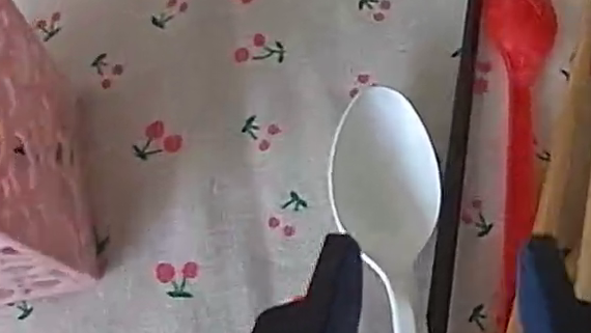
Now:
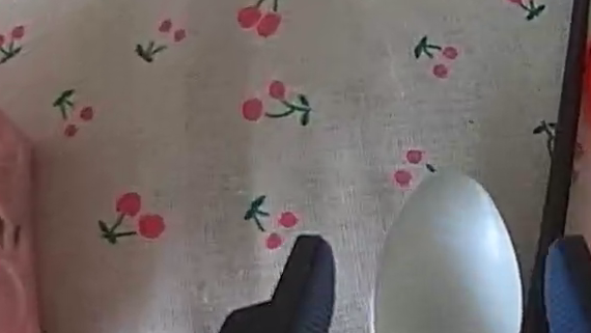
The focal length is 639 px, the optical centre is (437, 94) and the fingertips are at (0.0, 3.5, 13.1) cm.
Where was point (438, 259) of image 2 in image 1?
[381, 145]
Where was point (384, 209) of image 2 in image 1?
[342, 117]
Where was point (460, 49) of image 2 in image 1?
[393, 1]
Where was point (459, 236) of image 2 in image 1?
[395, 128]
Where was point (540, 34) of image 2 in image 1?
out of view
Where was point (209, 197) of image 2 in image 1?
[214, 119]
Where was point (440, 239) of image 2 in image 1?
[381, 131]
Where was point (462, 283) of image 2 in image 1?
[399, 161]
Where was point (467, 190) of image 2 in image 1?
[396, 103]
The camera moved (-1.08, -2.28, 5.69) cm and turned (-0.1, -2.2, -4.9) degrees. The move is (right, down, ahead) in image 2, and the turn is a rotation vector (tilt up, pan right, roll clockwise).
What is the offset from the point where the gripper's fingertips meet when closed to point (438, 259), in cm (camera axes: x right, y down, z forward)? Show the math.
Match in image 1: (381, 145)
Lens distortion: small
Corrected for the turn = (381, 145) rotated by (0.1, 2.2, 4.9) degrees = (402, 140)
Disparity in y = 140 - 259 = -119 px
Pixels from centre = 140 - 94 = 46 px
Depth = (focal length * move down - pixels from centre * move ahead) / disparity = (639 * (-2.28) - 46 * 5.69) / (-119) = (-1456.92 - 261.74) / (-119) = -1718.66 / (-119) = 14.4 cm
Right of the camera = (x - centre x) * depth / focal length = (438 - 437) * 14.4 / 639 = 0.0 cm
Down from the camera = (y - centre y) * depth / focal length = (259 - 94) * 14.4 / 639 = 3.7 cm
From the fingertips = (right, down, depth) - fingertips = (0.0, 3.7, 14.4) - (0.0, 3.5, 13.1) = (0.0, 0.2, 1.3) cm
Between the fingers? maybe
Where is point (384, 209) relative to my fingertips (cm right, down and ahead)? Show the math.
Match in image 1: (342, 117)
Lens distortion: small
Corrected for the turn = (342, 117) rotated by (0.1, 2.2, 4.9) degrees = (365, 109)
Disparity in y = 109 - 209 = -100 px
Pixels from centre = 109 - 94 = 15 px
Depth = (focal length * move down - pixels from centre * move ahead) / disparity = (639 * (-2.28) - 15 * 5.69) / (-100) = (-1456.92 - 85.35) / (-100) = -1542.27 / (-100) = 15.4 cm
Right of the camera = (x - centre x) * depth / focal length = (384 - 437) * 15.4 / 639 = -1.3 cm
Down from the camera = (y - centre y) * depth / focal length = (209 - 94) * 15.4 / 639 = 2.8 cm
From the fingertips = (right, down, depth) - fingertips = (-1.3, 2.8, 15.4) - (0.0, 3.5, 13.1) = (-1.3, -0.7, 2.3) cm
Between the fingers? no
